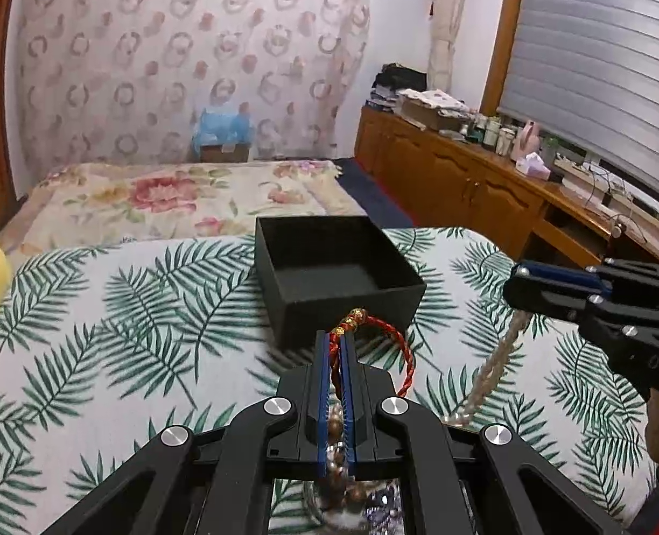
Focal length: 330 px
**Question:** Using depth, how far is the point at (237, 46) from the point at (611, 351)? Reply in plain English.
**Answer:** Around 216.8 cm.

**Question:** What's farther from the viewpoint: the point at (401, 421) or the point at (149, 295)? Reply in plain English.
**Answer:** The point at (149, 295) lies farther out.

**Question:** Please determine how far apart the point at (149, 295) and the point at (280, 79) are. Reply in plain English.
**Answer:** About 199.0 cm.

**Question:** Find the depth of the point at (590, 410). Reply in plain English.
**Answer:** Roughly 24.1 cm.

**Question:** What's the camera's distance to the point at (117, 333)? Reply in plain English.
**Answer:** 24.0 cm, roughly.

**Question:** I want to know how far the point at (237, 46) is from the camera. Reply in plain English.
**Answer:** About 163.2 cm.

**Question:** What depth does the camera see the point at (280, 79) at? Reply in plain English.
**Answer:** Looks like 185.2 cm.

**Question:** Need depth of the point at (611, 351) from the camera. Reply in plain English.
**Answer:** The point at (611, 351) sits about 9.1 cm away.

